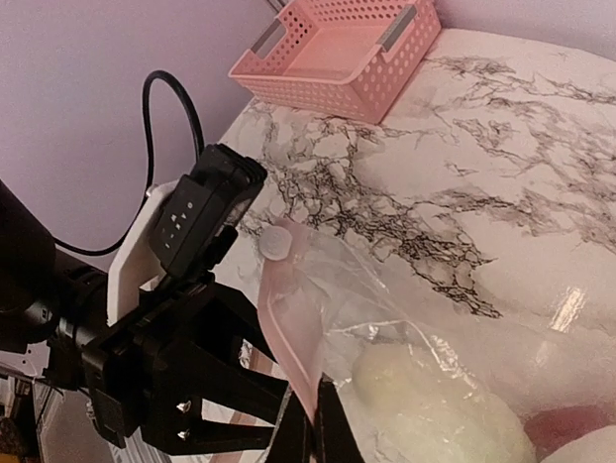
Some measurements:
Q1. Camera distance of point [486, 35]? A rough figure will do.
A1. Point [486, 35] sits about 35 cm away.

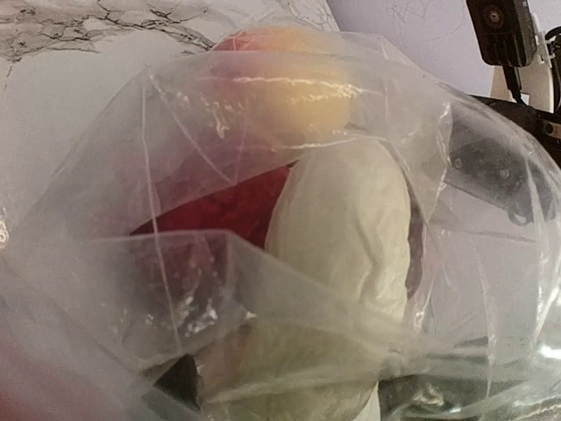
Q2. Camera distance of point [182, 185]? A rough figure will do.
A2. Point [182, 185] sits about 12 cm away.

